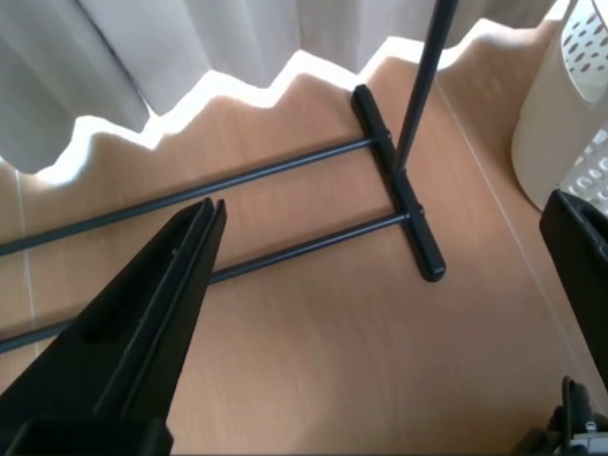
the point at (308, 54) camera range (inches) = 35.0
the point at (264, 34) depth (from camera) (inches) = 28.9
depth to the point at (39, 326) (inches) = 30.6
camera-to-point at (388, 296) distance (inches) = 29.4
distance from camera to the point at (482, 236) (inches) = 30.4
